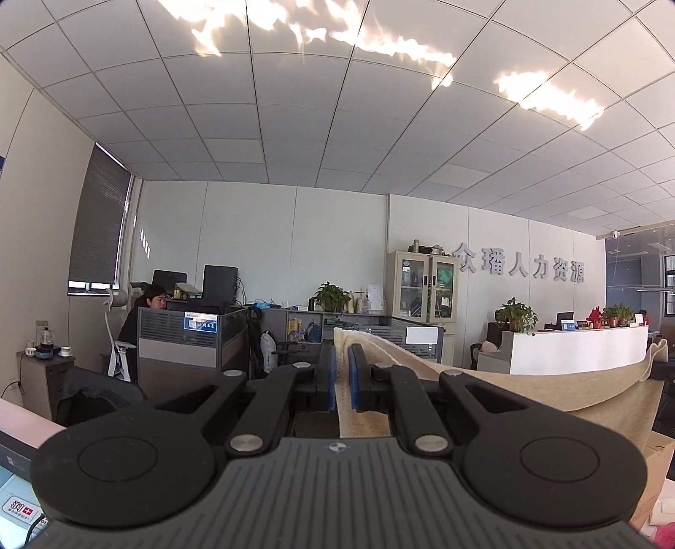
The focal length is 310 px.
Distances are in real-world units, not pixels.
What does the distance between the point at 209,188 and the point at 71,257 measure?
191.7 cm

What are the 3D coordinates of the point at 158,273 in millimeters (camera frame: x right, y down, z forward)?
(-2144, -46, 3353)

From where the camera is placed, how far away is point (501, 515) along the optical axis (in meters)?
0.04

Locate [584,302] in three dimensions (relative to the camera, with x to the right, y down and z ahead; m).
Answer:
(4.395, 0.460, 4.425)

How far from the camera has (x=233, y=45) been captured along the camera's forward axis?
4.733ft

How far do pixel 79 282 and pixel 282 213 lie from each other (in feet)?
8.28

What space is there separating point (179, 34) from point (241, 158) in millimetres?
1841

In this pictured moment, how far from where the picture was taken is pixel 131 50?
1.29 m

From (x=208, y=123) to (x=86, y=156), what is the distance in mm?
1394

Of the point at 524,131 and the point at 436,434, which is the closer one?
the point at 436,434

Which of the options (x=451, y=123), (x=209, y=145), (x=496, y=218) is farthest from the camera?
(x=496, y=218)

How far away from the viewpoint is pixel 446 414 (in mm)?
81

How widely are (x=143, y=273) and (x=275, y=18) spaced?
3299mm

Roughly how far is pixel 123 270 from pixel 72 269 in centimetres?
98.4

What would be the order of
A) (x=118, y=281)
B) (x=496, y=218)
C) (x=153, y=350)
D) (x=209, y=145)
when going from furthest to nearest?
(x=496, y=218) > (x=118, y=281) > (x=209, y=145) > (x=153, y=350)

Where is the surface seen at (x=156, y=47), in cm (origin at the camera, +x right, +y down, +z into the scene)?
(-112.7, -141.4, 132.8)

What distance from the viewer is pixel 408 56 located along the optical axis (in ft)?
4.99

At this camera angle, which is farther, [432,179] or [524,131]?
[432,179]

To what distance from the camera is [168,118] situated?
2186 mm

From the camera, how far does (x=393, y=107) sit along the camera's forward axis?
2096mm

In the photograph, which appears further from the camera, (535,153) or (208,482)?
(535,153)

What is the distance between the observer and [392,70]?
1.68 metres

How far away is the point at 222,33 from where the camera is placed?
1332 millimetres
